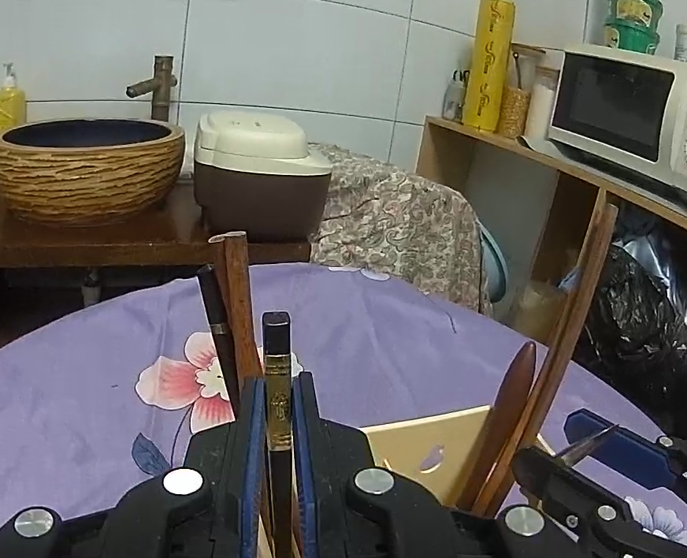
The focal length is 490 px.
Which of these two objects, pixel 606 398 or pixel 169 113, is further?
pixel 169 113

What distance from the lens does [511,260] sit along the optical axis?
130.2cm

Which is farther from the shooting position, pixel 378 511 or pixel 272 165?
pixel 272 165

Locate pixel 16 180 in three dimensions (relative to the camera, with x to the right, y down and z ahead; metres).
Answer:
(-0.521, -0.158, 0.637)

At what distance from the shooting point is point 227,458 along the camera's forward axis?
8.6 centimetres

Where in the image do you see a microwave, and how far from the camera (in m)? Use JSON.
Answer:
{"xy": [640, 116], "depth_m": 0.796}

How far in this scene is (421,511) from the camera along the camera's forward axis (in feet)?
0.228

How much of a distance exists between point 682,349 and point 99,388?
2.757ft

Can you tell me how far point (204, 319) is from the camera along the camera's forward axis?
0.521m

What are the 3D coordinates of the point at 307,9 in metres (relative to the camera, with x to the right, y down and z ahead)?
(-0.072, -0.670, 1.069)

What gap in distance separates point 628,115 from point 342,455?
1.010 m

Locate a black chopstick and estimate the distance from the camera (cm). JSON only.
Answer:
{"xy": [278, 368], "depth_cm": 11.6}

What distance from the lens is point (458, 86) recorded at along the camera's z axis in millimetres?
1252

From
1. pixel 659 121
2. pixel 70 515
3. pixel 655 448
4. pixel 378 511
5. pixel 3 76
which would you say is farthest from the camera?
pixel 3 76

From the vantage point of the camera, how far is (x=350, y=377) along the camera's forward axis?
482mm

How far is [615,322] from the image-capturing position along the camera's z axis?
0.734 metres

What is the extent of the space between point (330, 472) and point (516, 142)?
1106 mm

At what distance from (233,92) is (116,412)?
0.926 metres

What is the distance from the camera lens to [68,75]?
0.910 metres
